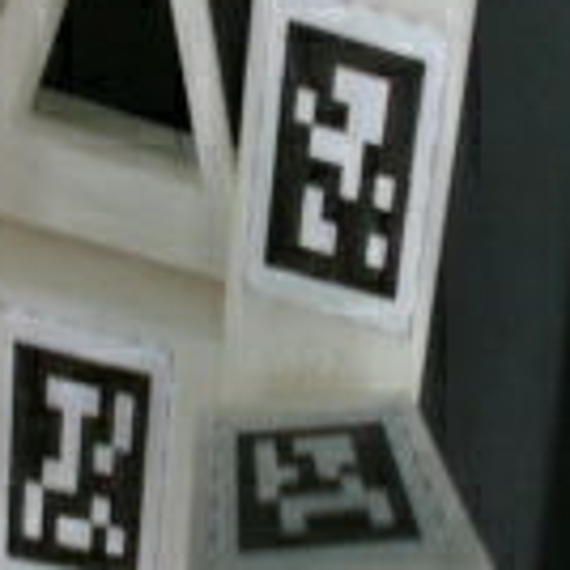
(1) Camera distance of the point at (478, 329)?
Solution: Around 21 centimetres.
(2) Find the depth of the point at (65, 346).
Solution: About 10 centimetres.
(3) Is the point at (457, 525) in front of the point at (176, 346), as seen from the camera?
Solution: yes
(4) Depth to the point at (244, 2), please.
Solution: It's about 19 centimetres away.
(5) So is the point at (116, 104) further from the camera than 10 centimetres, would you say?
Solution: yes
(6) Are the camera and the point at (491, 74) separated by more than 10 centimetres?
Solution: yes
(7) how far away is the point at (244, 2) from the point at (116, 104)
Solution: Roughly 4 centimetres in a straight line.
